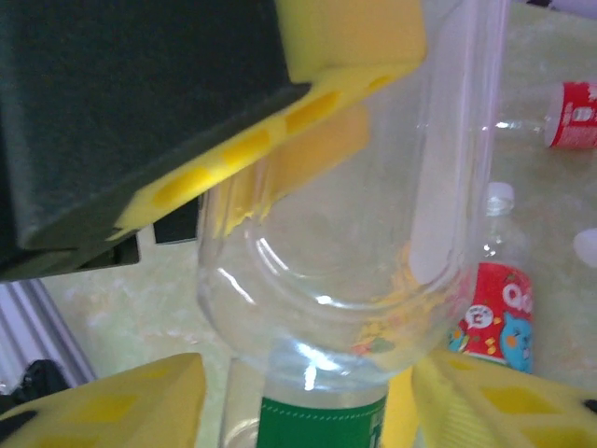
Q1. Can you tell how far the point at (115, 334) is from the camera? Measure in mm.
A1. 450

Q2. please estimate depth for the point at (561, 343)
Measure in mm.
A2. 309

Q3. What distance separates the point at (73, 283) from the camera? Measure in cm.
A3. 50.5

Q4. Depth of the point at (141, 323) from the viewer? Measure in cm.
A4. 44.5

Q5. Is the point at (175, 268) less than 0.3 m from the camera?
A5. no

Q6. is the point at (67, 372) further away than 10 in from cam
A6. yes

